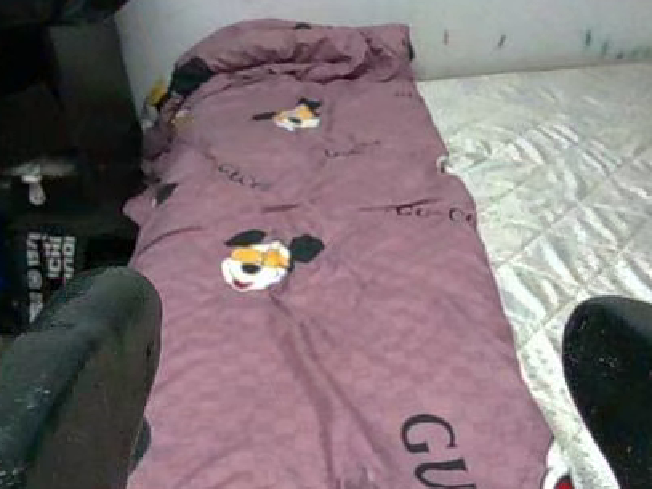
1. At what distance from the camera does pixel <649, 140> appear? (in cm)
~104.8 cm.
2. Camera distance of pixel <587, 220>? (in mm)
~848 mm.
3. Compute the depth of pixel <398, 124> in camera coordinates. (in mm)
~1111 mm.
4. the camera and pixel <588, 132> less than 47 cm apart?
No.
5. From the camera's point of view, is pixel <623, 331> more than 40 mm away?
Yes.
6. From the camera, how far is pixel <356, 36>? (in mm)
~1293 mm.
